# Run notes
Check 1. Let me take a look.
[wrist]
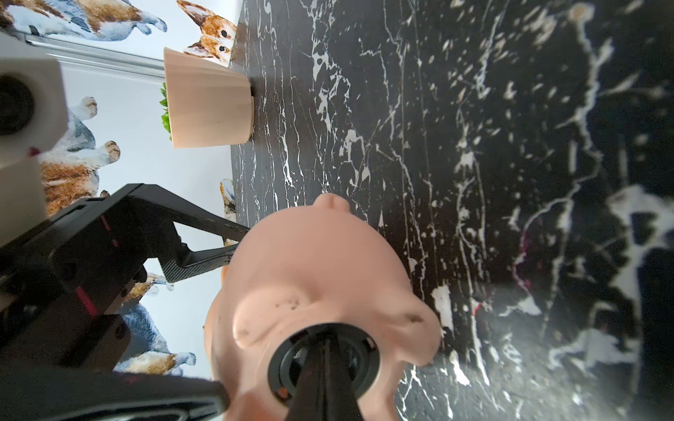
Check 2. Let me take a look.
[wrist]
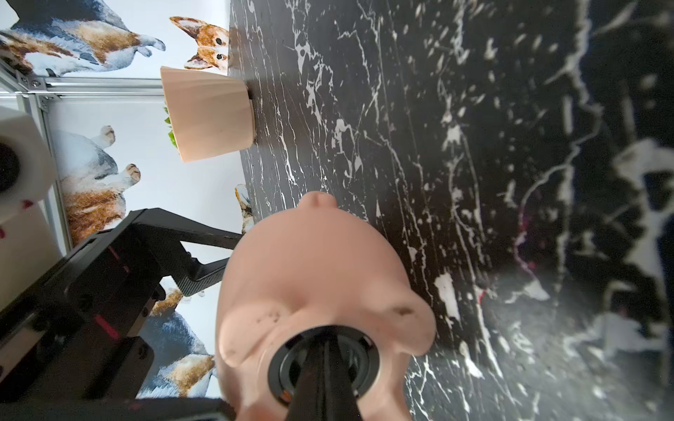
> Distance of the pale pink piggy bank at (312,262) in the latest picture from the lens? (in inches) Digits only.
3.3
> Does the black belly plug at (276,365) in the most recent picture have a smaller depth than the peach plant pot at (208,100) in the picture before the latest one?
Yes
